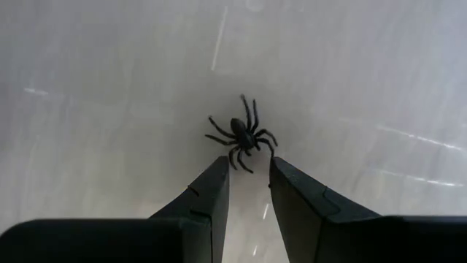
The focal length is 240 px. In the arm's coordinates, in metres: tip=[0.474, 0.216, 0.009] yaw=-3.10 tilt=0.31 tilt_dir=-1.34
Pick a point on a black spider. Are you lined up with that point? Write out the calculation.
Black spider: at (244, 135)
Going straight down, the gripper lands at: (255, 171)
Offset right in the picture ≈ -0.004 m
Offset up in the picture ≈ 0.017 m
Picture right, in the arm's axes = (cos(yaw), sin(yaw)) = (cos(-3.10), sin(-3.10)) = (-0.999, -0.042)
Picture up, in the arm's axes = (-sin(yaw), cos(yaw)) = (0.042, -0.999)
Move = offset right × picture right + offset up × picture up = -0.004 × (-0.999, -0.042) + 0.017 × (0.042, -0.999) = (0.005, -0.017) m
New position = tip + move = (0.474, 0.216) + (0.005, -0.017) = (0.479, 0.199) m
Distance to move = √(0.005² + (-0.017)²) = 0.018 m
Lined up (within 0.02 m)? 0.018 < 0.02, so yes
